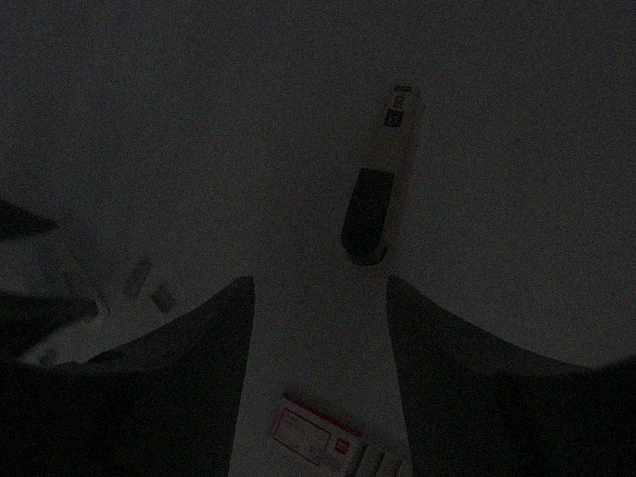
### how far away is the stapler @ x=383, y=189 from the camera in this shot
11 in

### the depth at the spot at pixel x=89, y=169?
17 in

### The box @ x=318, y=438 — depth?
12 in

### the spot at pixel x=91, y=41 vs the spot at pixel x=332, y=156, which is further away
the spot at pixel x=91, y=41

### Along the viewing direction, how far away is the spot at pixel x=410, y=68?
13 in

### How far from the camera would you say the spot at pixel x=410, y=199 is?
12 in

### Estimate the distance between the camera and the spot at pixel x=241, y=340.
5 in

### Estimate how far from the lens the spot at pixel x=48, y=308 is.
10 in

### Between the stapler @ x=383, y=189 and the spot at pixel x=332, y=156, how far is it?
3 in

